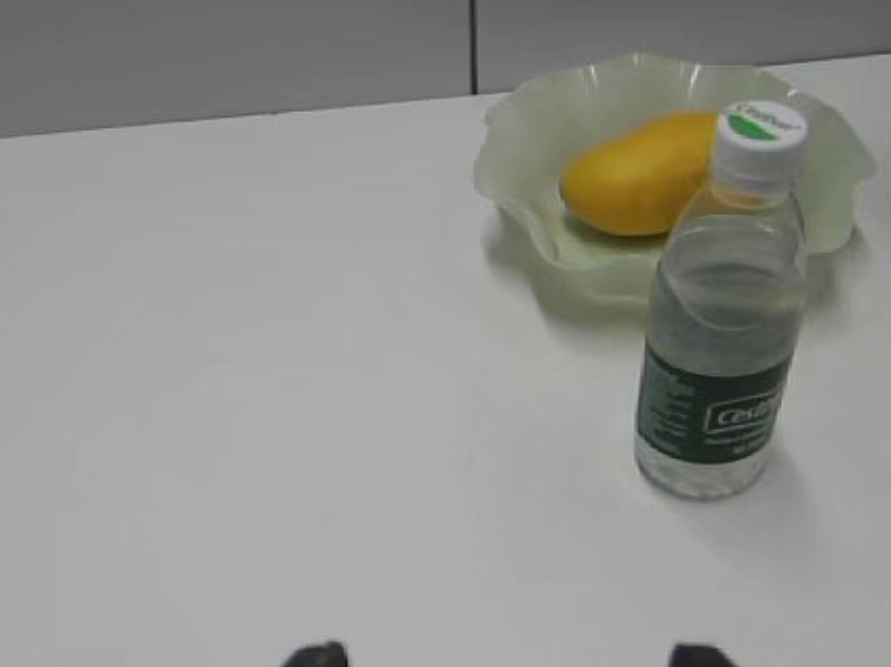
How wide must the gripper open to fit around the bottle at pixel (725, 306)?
5.5 cm

